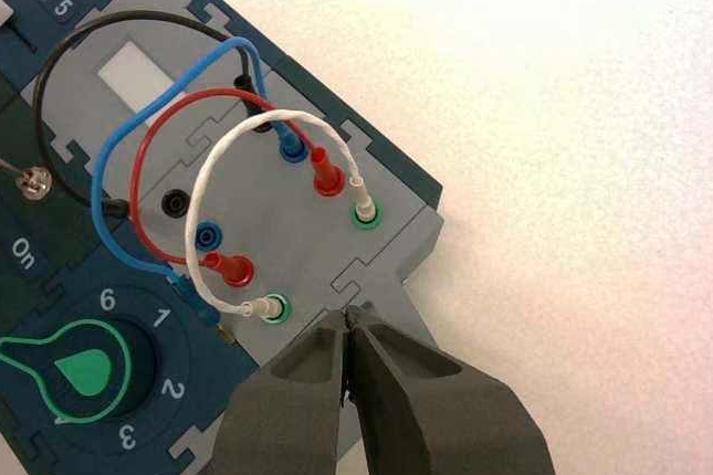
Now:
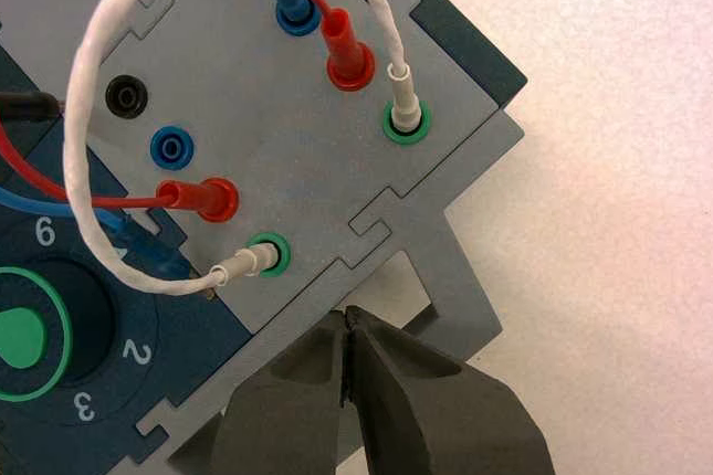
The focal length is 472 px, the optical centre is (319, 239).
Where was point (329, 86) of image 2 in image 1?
[315, 194]
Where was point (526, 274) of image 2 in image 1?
[474, 336]
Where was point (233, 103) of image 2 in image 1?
[251, 206]
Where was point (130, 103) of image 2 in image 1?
[178, 207]
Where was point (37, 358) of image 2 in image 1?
[102, 387]
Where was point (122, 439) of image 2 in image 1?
[156, 463]
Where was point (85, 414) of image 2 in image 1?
[128, 443]
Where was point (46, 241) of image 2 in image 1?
[108, 307]
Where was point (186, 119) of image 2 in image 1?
[218, 217]
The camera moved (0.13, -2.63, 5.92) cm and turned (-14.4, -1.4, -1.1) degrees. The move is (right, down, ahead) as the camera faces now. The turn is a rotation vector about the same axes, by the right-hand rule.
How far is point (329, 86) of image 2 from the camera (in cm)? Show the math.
Match in image 1: (315, 194)
Lens distortion: small
With the camera's turn undone = (315, 194) rotated by (14.4, 1.4, 1.1) degrees = (329, 69)
Parallax in y = 69 − 86 = -17 px
Pixels from centre = 69 − 239 = -170 px
Depth = (focal length × move down − pixels from centre × move ahead) ÷ parallax = (472 × (-2.63) − (-170) × 5.92) ÷ (-17) = (-1241.36 − (-1006.4)) ÷ (-17) = -234.96 ÷ (-17) = 13.8 cm
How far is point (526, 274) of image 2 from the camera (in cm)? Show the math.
Match in image 1: (474, 336)
Lens distortion: small
With the camera's turn undone = (474, 336) rotated by (14.4, 1.4, 1.1) degrees = (483, 219)
Parallax in y = 219 − 274 = -55 px
Pixels from centre = 219 − 239 = -20 px
Depth = (focal length × move down − pixels from centre × move ahead) ÷ parallax = (472 × (-2.63) − (-20) × 5.92) ÷ (-55) = (-1241.36 − (-118.4)) ÷ (-55) = -1122.96 ÷ (-55) = 20.4 cm
